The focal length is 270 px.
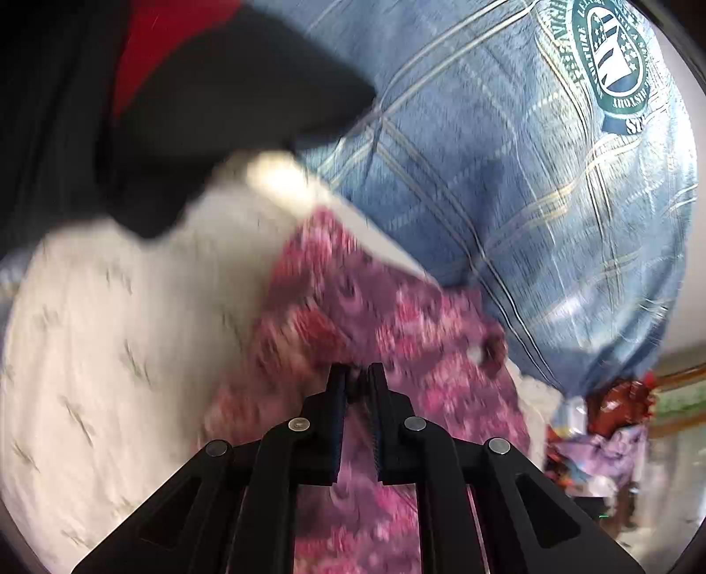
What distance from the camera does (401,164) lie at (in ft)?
0.529

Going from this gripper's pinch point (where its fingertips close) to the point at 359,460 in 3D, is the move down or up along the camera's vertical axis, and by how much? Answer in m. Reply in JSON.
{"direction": "down", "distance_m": 0.046}

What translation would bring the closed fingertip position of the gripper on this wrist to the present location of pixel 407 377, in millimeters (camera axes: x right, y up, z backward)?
(37, -20, -52)

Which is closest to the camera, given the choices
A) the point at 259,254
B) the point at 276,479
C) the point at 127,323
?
the point at 276,479

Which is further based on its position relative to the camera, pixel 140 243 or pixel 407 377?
pixel 407 377

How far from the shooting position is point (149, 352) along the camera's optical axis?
0.340 feet

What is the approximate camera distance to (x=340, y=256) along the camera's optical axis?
0.170m

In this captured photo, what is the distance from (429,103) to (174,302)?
0.181m

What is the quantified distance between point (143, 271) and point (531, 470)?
177 mm

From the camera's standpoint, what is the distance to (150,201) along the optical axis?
102mm

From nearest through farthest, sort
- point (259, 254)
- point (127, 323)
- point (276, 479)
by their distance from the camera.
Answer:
1. point (276, 479)
2. point (127, 323)
3. point (259, 254)

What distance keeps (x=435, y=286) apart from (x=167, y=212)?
7.55 inches

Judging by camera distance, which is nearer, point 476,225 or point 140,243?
point 140,243

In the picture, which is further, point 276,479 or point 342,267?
point 342,267

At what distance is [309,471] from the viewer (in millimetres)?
64

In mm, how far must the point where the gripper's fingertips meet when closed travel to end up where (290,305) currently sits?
47

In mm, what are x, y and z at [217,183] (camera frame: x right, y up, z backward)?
(-87, 74, -149)

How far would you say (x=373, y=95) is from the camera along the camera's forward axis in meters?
0.126

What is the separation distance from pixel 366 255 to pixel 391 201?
0.142ft

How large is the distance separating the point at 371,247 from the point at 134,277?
6.03 inches

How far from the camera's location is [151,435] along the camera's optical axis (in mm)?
92

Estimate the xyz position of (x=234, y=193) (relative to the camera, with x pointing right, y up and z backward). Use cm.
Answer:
(-7.7, 6.8, -15.7)

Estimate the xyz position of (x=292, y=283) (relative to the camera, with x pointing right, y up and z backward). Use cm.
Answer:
(-3.4, 0.8, -15.0)

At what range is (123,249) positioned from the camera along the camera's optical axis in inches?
4.07

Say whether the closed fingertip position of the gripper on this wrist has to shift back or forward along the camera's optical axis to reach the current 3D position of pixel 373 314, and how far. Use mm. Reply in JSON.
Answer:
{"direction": "forward", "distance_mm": 46}

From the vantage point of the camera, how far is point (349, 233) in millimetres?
176

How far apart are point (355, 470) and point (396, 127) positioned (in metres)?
0.193
